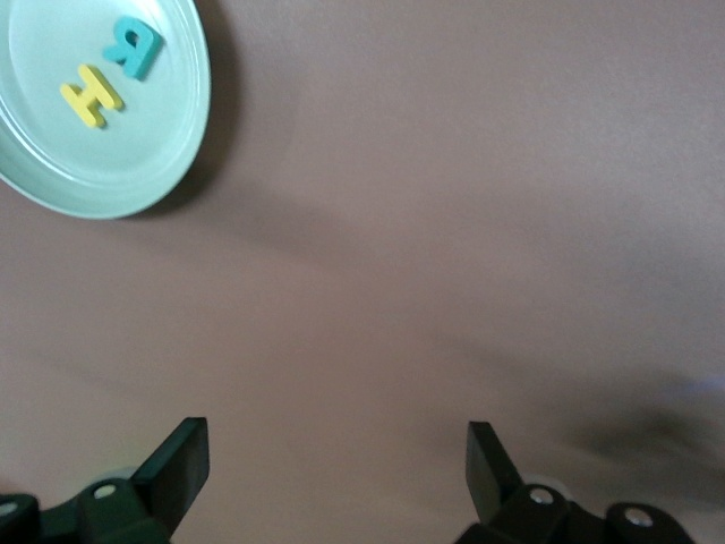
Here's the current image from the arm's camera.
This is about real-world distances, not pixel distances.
Find the distance between point [13, 360] and point [499, 239]. A rough figure will do.
18 inches

From where the camera stands, is point [197, 473] or point [382, 104] closer?
point [197, 473]

How far off is point [197, 473] from point [369, 69]? A rough figure will do.
10 inches

